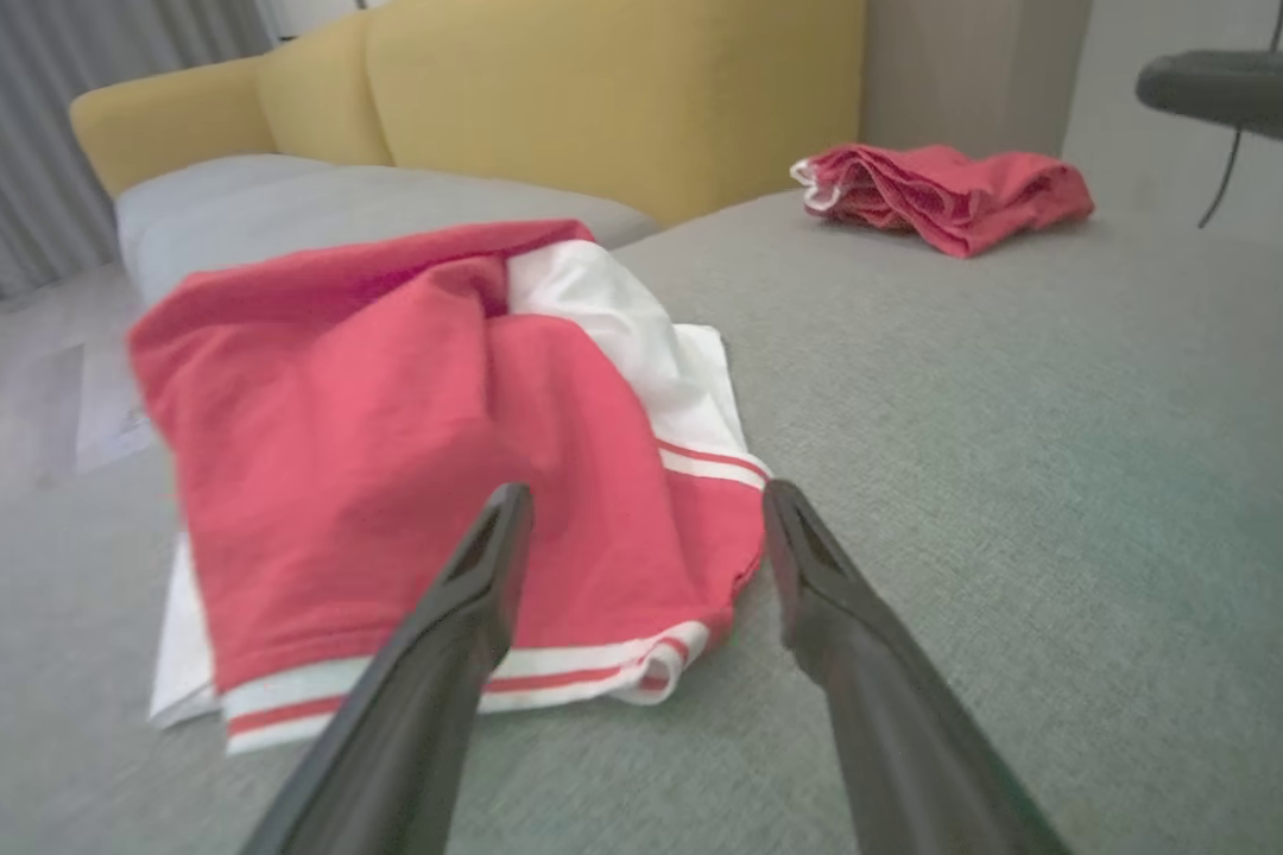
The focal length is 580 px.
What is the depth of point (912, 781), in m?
0.06
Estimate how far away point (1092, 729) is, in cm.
13.7
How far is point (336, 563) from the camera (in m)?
0.13
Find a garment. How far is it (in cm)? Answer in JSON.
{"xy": [359, 451], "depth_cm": 14.1}
